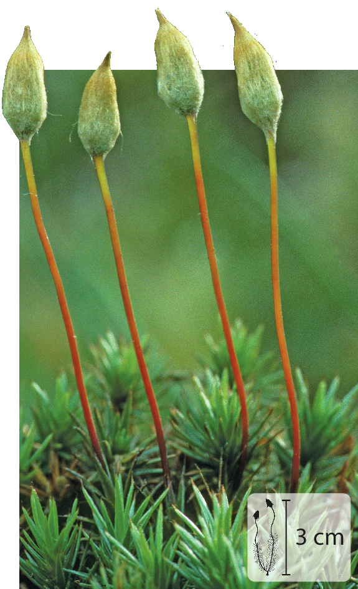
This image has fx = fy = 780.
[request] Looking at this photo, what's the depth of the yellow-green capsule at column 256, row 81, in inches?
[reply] 1.6 in
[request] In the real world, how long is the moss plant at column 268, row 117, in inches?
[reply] 1.0 in
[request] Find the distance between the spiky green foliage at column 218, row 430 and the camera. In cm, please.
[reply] 4.8 cm
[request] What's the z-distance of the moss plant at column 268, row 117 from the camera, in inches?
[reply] 1.7 in
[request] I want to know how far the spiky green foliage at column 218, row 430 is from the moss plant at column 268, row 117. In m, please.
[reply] 0.019 m
